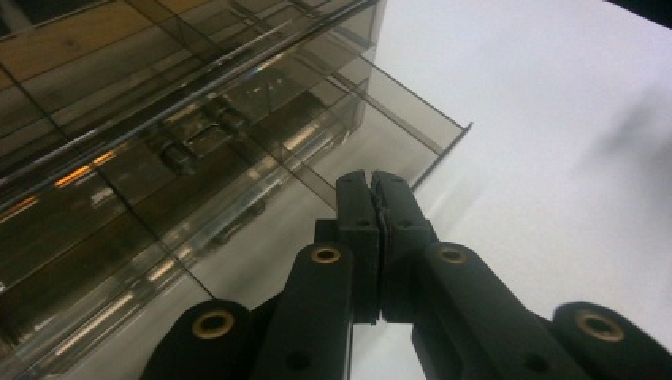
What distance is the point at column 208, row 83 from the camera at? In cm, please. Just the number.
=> 12.4
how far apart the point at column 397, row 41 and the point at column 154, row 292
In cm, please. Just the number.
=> 27.8
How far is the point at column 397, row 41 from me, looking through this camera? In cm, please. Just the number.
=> 31.5
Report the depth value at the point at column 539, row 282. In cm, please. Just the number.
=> 20.5
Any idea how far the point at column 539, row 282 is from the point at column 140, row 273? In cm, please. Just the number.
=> 21.9
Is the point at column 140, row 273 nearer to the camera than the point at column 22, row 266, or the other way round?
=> point at column 22, row 266
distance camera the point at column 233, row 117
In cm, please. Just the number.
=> 13.9
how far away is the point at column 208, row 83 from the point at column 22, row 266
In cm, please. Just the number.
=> 8.6
